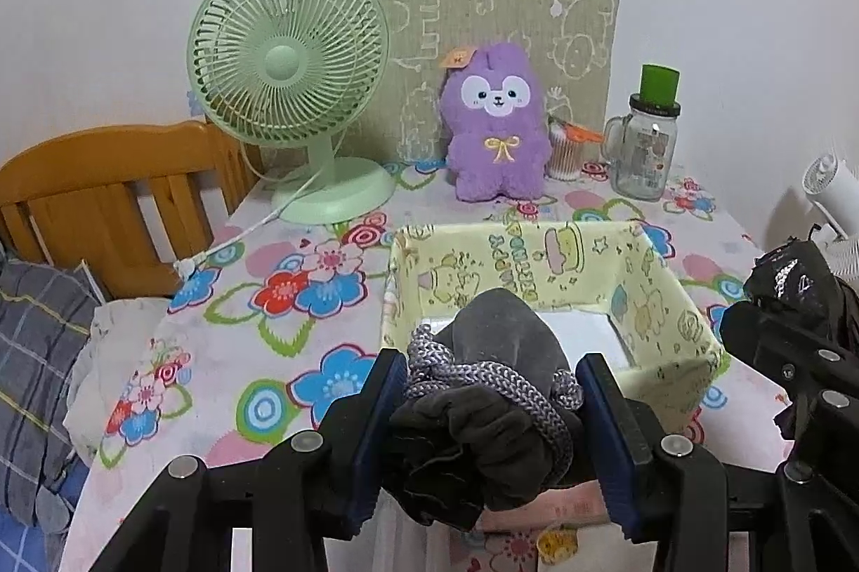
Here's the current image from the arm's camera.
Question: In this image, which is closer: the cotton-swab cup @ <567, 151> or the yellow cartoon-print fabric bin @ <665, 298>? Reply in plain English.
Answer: The nearer to the camera, of the cotton-swab cup @ <567, 151> and the yellow cartoon-print fabric bin @ <665, 298>, is the yellow cartoon-print fabric bin.

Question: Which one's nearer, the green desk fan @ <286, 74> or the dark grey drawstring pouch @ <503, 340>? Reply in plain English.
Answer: Of the two, the green desk fan @ <286, 74> and the dark grey drawstring pouch @ <503, 340>, the one nearest the camera is the dark grey drawstring pouch.

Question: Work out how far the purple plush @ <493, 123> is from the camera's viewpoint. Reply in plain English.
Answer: The distance between the lens and the purple plush @ <493, 123> is 53.3 cm.

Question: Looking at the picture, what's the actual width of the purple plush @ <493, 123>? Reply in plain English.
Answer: The purple plush @ <493, 123> is approximately 13.2 cm in width.

